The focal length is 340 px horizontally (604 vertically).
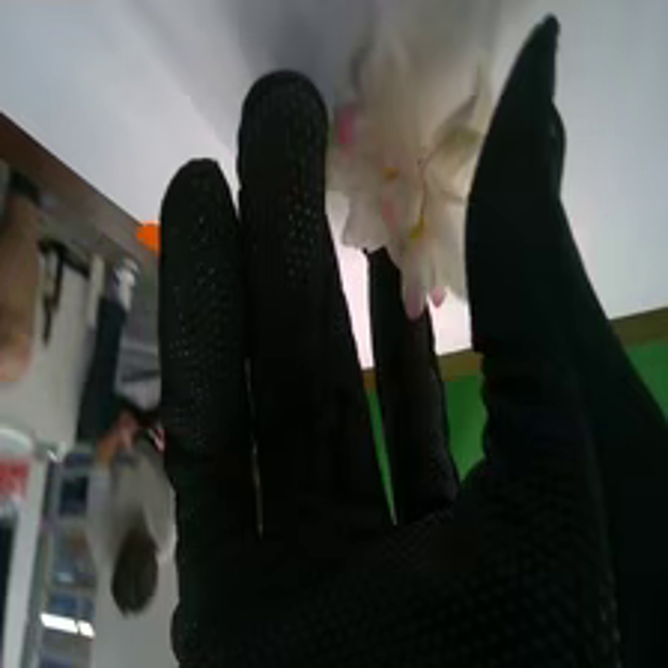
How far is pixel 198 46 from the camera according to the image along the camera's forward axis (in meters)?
0.106

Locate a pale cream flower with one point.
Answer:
(410, 171)

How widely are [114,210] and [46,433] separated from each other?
1.928 metres

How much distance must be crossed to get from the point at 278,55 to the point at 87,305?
2072 mm

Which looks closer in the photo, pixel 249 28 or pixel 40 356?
pixel 249 28

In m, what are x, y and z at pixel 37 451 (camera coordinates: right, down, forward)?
(-1.464, 0.329, 1.630)

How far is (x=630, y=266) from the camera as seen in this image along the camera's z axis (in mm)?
200

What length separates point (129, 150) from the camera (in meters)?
0.134

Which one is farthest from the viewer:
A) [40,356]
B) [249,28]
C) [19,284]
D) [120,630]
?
[120,630]

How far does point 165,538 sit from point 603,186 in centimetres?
208.5

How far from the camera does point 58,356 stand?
5.322 ft

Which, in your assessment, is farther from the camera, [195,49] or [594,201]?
[594,201]

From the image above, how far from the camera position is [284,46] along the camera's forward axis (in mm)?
106

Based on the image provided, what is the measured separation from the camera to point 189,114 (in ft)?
0.405

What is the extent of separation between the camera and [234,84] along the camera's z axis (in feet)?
0.377

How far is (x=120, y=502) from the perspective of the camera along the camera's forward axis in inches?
67.26

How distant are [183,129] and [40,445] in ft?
6.698

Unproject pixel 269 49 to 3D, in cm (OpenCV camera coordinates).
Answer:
(-2.1, -5.0, 10.6)
